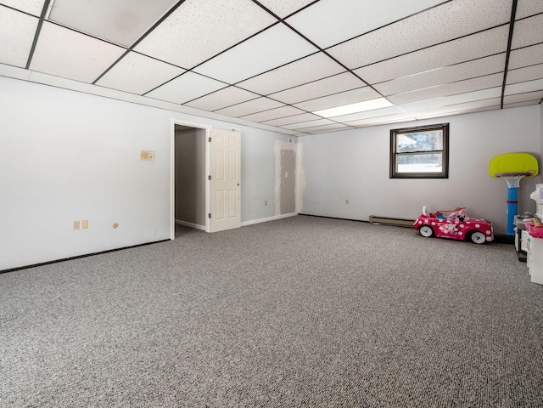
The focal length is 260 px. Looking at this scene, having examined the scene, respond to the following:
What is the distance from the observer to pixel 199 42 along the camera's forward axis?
2.23 m

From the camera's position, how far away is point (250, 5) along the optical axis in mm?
1776

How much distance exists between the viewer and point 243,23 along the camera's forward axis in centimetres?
198

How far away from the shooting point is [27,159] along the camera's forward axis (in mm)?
3135

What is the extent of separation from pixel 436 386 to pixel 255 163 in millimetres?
5266

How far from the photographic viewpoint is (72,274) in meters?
2.96

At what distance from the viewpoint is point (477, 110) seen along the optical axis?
14.9 feet

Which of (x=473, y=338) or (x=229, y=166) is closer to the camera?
(x=473, y=338)

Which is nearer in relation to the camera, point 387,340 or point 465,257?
point 387,340

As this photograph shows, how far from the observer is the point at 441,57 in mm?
2514

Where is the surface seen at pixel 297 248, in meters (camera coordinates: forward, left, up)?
(4.01, -0.40, -0.69)

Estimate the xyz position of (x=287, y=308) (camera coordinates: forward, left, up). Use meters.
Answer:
(2.20, -0.13, -0.88)

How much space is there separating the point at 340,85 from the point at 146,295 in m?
3.23

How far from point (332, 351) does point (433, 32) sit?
2527 mm

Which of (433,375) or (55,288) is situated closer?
(433,375)

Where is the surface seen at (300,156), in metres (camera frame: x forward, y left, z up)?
(7.21, -0.81, 1.31)

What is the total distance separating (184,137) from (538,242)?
597 centimetres

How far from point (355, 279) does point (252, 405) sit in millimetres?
1849

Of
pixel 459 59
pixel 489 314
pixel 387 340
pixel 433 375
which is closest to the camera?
pixel 433 375

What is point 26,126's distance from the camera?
10.2ft

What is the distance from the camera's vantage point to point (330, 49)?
2381mm

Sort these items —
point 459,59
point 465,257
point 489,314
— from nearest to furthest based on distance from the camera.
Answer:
point 489,314, point 459,59, point 465,257

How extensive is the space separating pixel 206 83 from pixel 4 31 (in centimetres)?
175
